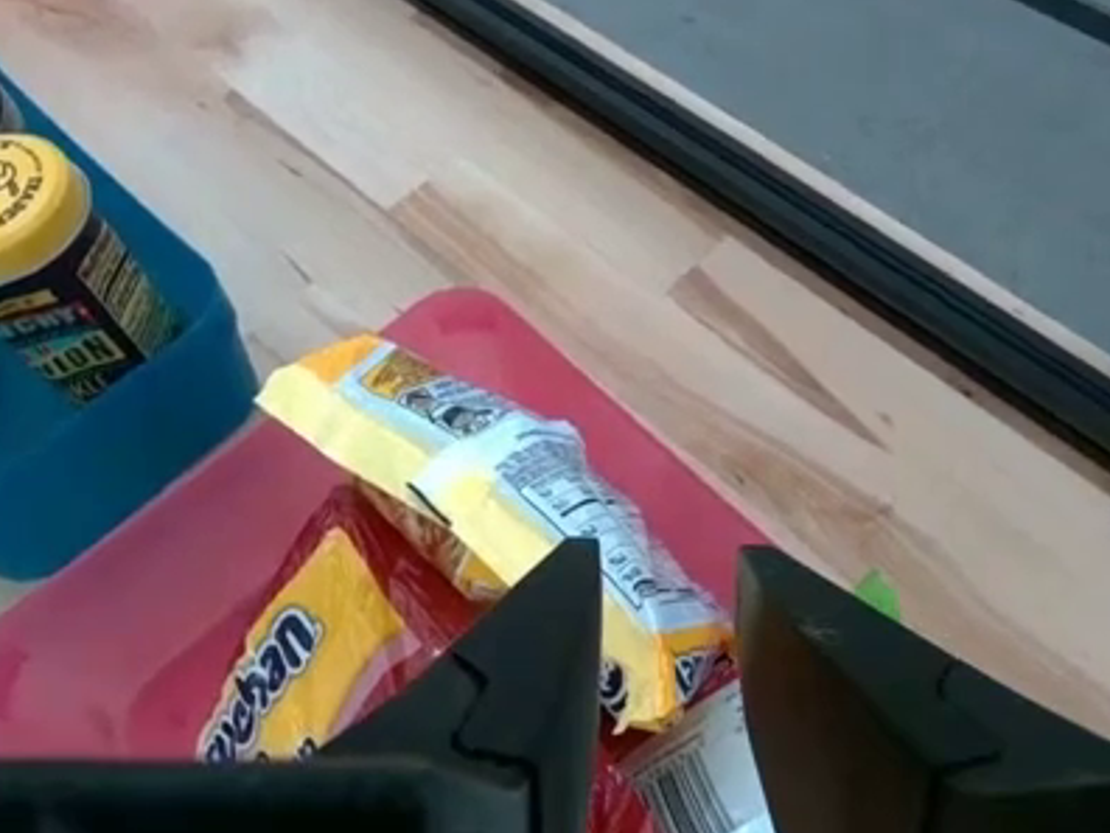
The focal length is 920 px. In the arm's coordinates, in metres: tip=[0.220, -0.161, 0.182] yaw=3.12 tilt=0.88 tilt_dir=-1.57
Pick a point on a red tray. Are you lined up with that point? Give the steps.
Red tray: at (91, 671)
Spot straight below the gripper: (653, 730)
Gap right in the image ~ -0.168 m
Gap up in the image ~ 0.035 m
Image right, in the arm's axes = (cos(yaw), sin(yaw)) = (cos(3.12), sin(3.12)) = (-1.000, 0.022)
Image up, in the arm's axes = (-sin(yaw), cos(yaw)) = (-0.022, -1.000)
Move = gap right * image right + gap up * image up = -0.168 * (-1.000, 0.022) + 0.035 * (-0.022, -1.000) = (0.167, -0.039) m
New position = tip + move = (0.220, -0.161) + (0.167, -0.039) = (0.387, -0.200) m
Distance to move = sqrt(0.167**2 + (-0.039)**2) = 0.171 m
Lined up (within 0.02 m)? 0.171 >= 0.02, so no
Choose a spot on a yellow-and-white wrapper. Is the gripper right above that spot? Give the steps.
Yellow-and-white wrapper: at (477, 464)
Spot straight below the gripper: (653, 730)
Gap right in the image ~ -0.037 m
Gap up in the image ~ 0.054 m
Image right, in the arm's axes = (cos(yaw), sin(yaw)) = (cos(3.12), sin(3.12)) = (-1.000, 0.022)
Image up, in the arm's axes = (-sin(yaw), cos(yaw)) = (-0.022, -1.000)
Move = gap right * image right + gap up * image up = -0.037 * (-1.000, 0.022) + 0.054 * (-0.022, -1.000) = (0.036, -0.055) m
New position = tip + move = (0.220, -0.161) + (0.036, -0.055) = (0.256, -0.216) m
Distance to move = sqrt(0.036**2 + (-0.055)**2) = 0.066 m
Lined up (within 0.02 m)? 0.066 >= 0.02, so no
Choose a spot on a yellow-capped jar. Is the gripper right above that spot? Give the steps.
Yellow-capped jar: at (9, 239)
Spot straight below the gripper: (653, 730)
Gap right in the image ~ -0.173 m
Gap up in the image ~ 0.131 m
Image right, in the arm's axes = (cos(yaw), sin(yaw)) = (cos(3.12), sin(3.12)) = (-1.000, 0.022)
Image up, in the arm's axes = (-sin(yaw), cos(yaw)) = (-0.022, -1.000)
Move = gap right * image right + gap up * image up = -0.173 * (-1.000, 0.022) + 0.131 * (-0.022, -1.000) = (0.170, -0.135) m
New position = tip + move = (0.220, -0.161) + (0.170, -0.135) = (0.390, -0.296) m
Distance to move = sqrt(0.170**2 + (-0.135)**2) = 0.217 m
Lined up (within 0.02 m)? 0.217 >= 0.02, so no
